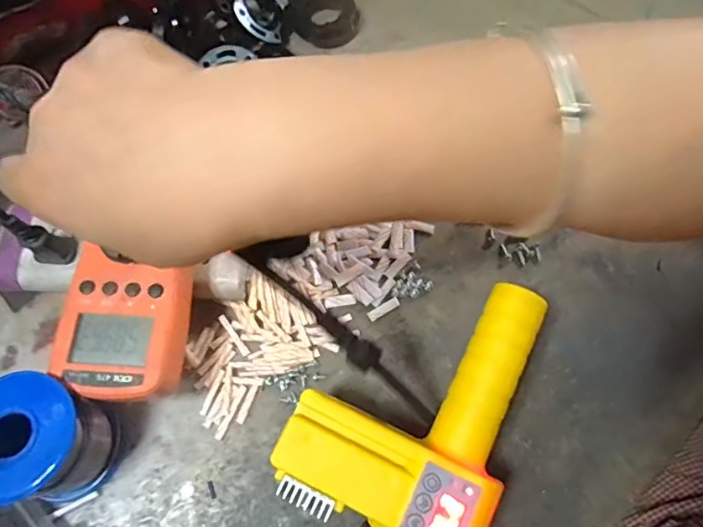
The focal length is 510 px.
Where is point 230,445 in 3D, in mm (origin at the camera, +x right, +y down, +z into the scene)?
(-76, 114, 320)

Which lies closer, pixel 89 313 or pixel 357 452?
pixel 357 452

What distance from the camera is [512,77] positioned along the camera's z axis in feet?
0.493

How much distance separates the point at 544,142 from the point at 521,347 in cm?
16.1

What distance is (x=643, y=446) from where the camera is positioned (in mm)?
313

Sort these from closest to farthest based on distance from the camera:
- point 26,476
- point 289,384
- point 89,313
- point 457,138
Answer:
point 457,138 < point 26,476 < point 89,313 < point 289,384

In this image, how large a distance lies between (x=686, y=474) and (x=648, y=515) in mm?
55

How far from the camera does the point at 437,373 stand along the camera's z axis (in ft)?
1.086

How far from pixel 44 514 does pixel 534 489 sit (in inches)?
11.34

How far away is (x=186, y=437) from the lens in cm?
32.4

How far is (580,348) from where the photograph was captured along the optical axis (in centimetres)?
33.6

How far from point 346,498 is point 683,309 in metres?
0.254

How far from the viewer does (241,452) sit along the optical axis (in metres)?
0.319

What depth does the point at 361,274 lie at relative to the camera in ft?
1.177

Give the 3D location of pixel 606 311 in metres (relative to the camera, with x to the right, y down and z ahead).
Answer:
(0.172, 0.032, 0.346)

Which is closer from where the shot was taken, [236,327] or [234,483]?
[234,483]

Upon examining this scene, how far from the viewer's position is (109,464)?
31.8 centimetres

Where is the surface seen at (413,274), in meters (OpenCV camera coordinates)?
(0.044, 0.008, 0.359)

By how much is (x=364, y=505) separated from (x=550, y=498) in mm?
121

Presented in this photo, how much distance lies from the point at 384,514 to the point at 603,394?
0.536ft

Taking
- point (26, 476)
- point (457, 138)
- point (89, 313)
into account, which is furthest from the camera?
point (89, 313)

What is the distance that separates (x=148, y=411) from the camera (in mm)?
330

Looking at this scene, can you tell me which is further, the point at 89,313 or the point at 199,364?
the point at 199,364
